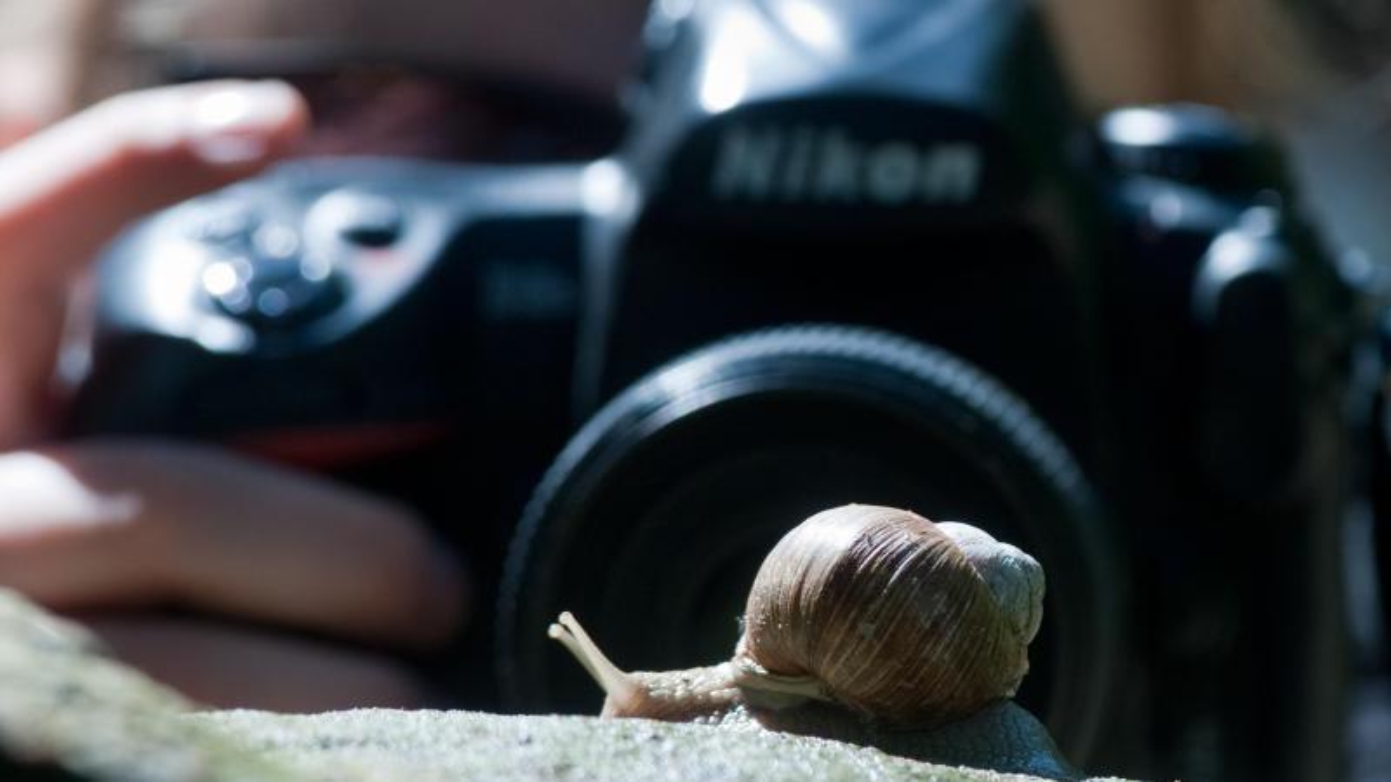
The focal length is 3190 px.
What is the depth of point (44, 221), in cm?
40.6
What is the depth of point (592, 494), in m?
0.333
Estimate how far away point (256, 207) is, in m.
0.415
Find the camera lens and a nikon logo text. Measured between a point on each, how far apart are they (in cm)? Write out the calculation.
Camera lens: pixel (776, 468), depth ≈ 34.0 cm
Nikon logo text: pixel (840, 169), depth ≈ 38.1 cm
Offset across the image ≈ 3.6 cm
Depth offset = 38.1 − 34.0 = 4.1 cm
Straight-line distance = √(offset across the image² + depth offset²) = √(3.6² + 4.1²) = 5.5 cm
